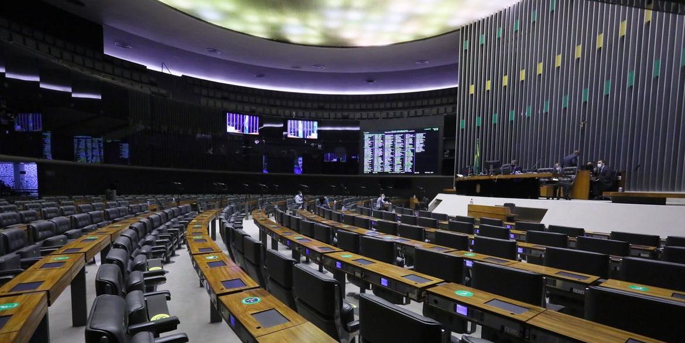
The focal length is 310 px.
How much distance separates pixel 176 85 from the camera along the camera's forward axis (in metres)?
15.8

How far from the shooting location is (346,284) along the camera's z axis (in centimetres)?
431

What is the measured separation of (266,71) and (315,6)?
7.83 meters

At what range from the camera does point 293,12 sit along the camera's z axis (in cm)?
1188

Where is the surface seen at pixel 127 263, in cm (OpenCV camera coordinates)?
(-186, 79, 268)

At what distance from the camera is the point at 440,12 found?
11797mm

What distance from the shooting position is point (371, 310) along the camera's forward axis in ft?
5.00

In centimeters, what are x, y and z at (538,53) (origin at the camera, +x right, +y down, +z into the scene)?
(693, -419, 1098)

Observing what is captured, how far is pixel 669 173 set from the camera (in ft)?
24.9

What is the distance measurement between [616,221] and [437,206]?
492cm

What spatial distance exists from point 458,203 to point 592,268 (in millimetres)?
6585

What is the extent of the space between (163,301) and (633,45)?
1192 cm

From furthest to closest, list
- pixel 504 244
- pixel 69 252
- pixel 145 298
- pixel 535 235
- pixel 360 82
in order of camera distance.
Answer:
1. pixel 360 82
2. pixel 535 235
3. pixel 504 244
4. pixel 69 252
5. pixel 145 298

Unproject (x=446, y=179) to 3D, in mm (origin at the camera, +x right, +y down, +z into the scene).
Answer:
(5404, 396, 16141)

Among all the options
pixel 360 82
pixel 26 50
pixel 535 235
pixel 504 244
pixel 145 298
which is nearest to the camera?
pixel 145 298

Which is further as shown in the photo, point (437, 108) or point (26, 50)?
point (437, 108)

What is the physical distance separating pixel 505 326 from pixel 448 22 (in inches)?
536

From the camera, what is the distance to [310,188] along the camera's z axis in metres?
18.0

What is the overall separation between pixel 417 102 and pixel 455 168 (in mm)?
5771

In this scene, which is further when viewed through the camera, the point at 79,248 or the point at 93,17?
the point at 93,17

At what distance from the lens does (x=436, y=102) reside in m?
17.5

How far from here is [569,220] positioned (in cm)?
625

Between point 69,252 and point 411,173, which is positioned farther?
point 411,173
